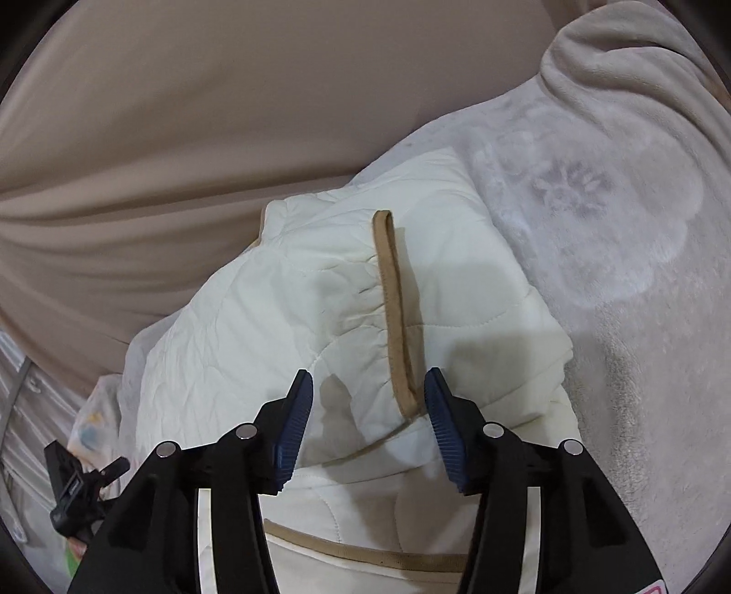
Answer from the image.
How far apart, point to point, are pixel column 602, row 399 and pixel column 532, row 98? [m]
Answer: 0.289 metres.
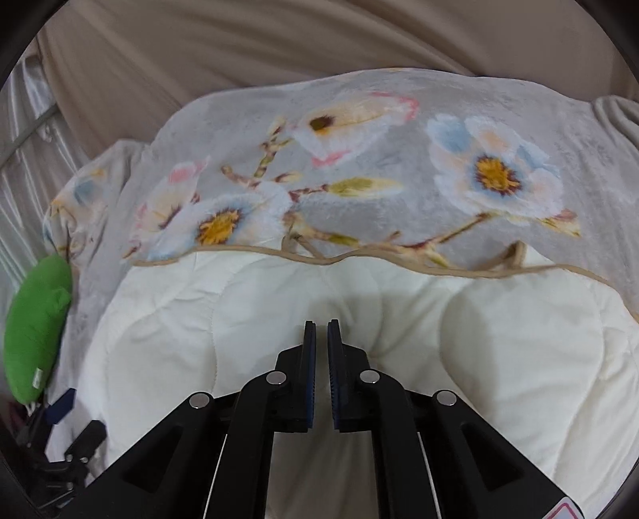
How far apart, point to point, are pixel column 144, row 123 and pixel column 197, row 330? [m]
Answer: 0.663 metres.
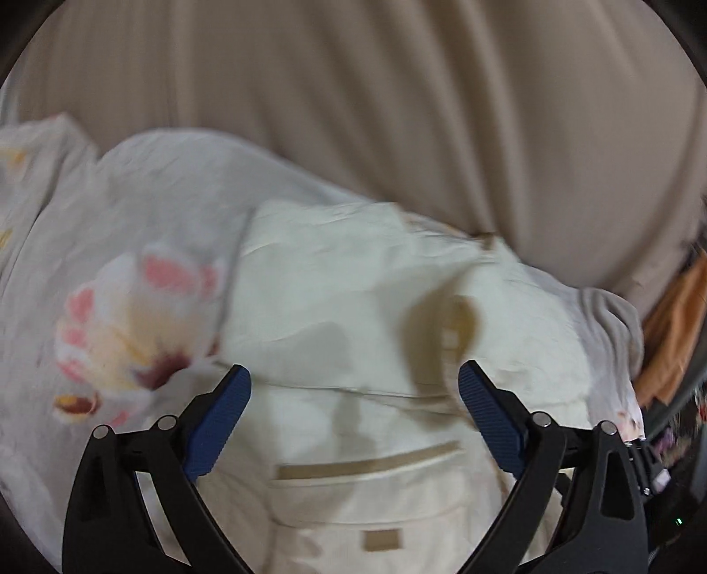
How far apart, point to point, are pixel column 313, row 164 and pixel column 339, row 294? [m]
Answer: 0.221 metres.
